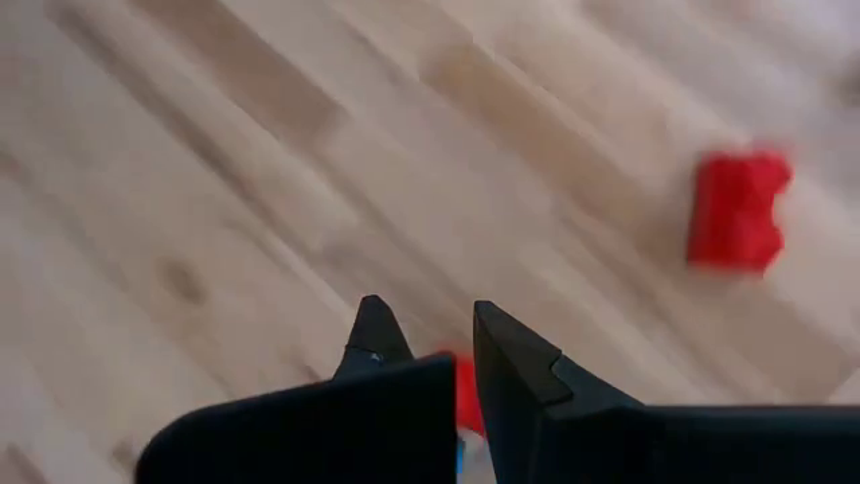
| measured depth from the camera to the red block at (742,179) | 21 centimeters |
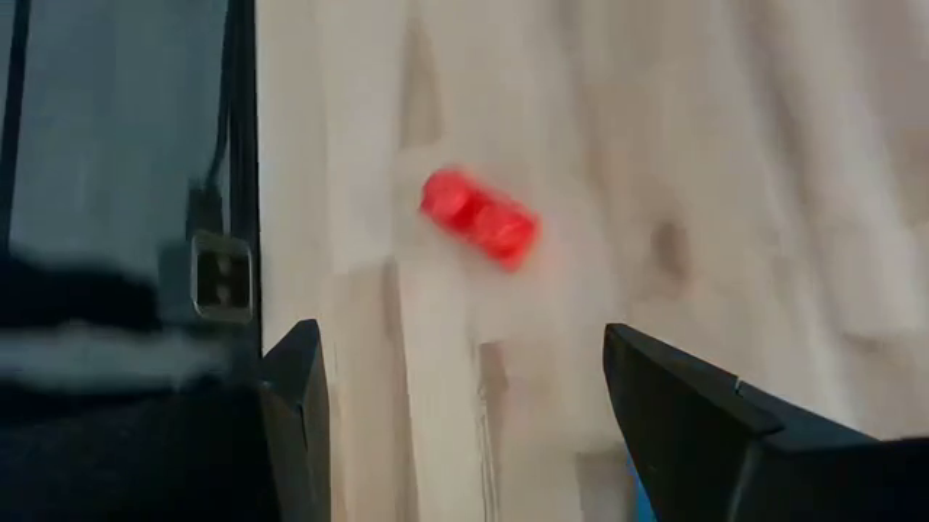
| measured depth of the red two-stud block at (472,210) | 25 centimeters |
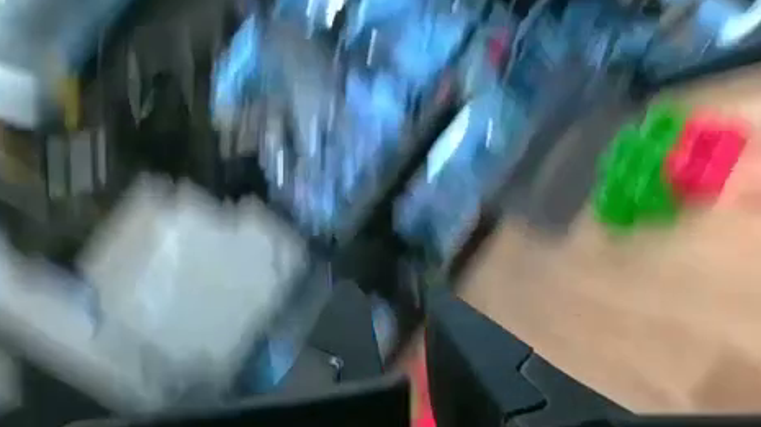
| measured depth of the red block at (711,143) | 40 centimeters |
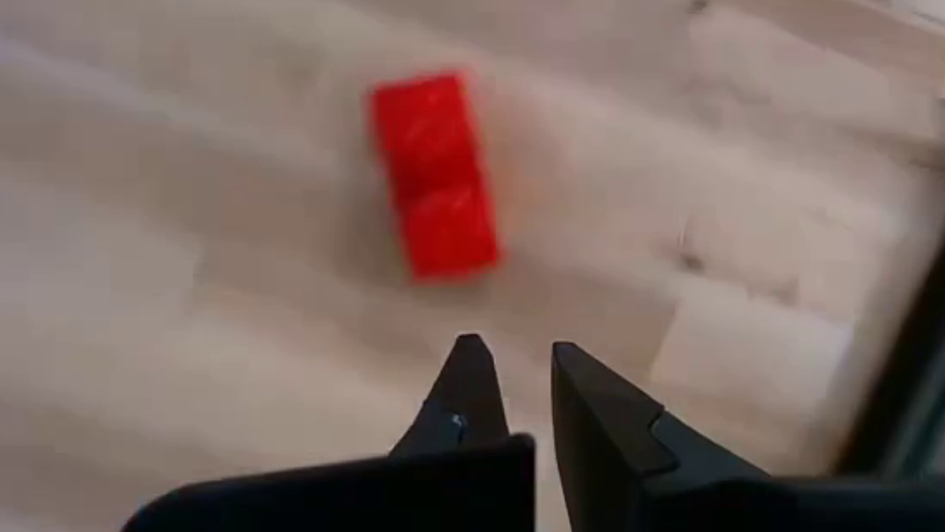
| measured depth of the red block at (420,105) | 16 centimeters |
